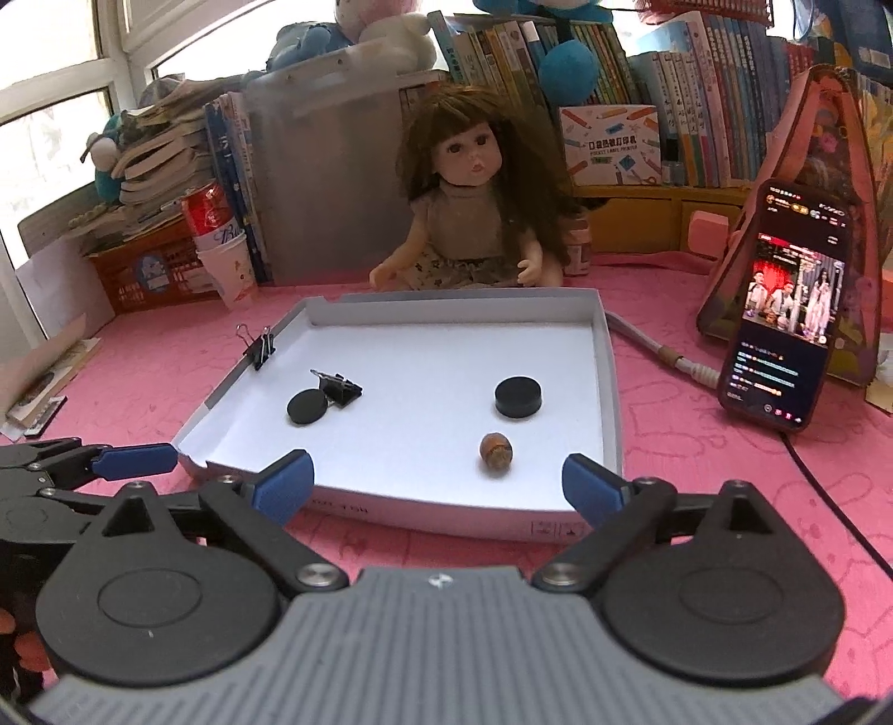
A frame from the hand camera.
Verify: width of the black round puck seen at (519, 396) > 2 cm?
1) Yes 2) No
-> 1
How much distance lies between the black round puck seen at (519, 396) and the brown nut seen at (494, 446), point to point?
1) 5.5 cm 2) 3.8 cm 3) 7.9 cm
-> 1
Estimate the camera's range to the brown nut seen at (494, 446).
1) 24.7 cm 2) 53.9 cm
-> 1
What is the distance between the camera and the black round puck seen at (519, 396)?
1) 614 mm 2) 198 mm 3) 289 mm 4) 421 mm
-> 3
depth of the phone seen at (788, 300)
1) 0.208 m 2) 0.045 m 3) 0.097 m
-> 1
